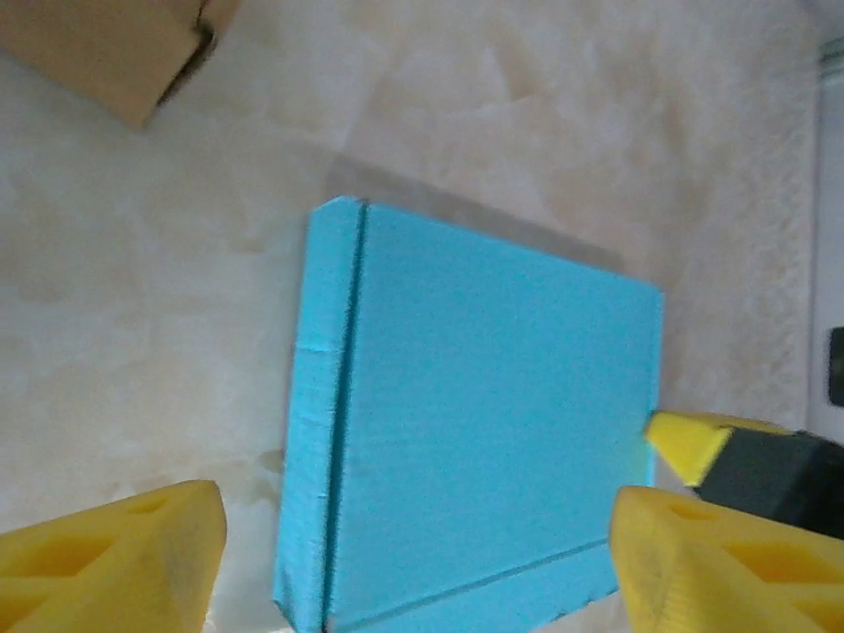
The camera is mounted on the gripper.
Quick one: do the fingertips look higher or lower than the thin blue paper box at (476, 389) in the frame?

lower

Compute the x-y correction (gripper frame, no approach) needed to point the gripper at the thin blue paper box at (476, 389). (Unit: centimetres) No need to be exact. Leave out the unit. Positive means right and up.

[2, -3]

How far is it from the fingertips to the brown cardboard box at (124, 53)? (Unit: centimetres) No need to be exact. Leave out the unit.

12

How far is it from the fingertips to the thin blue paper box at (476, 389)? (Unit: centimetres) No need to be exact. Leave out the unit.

9

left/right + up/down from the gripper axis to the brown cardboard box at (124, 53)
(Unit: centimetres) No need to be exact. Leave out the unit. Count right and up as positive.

[-7, 8]

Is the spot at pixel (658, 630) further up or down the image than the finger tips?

down

